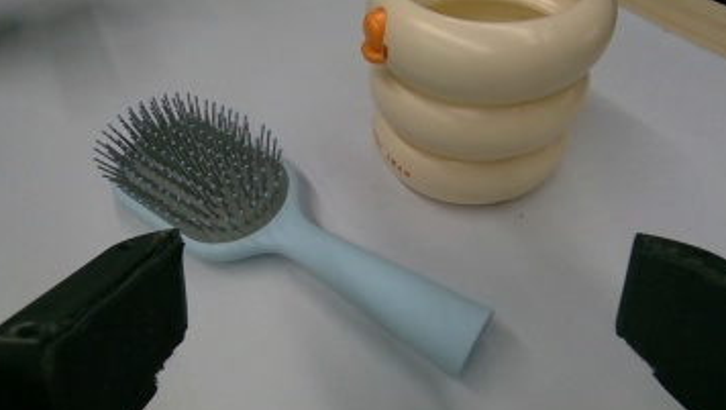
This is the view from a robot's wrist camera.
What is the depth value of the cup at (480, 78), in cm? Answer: Estimated at 16.8 centimeters.
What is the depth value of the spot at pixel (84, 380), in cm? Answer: Estimated at 6.0 centimeters.
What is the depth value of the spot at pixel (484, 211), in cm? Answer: Estimated at 23.2 centimeters.
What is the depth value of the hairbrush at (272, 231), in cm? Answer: Estimated at 21.1 centimeters.
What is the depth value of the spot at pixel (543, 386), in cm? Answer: Estimated at 17.8 centimeters.
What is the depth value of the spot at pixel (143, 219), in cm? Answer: Estimated at 23.7 centimeters.
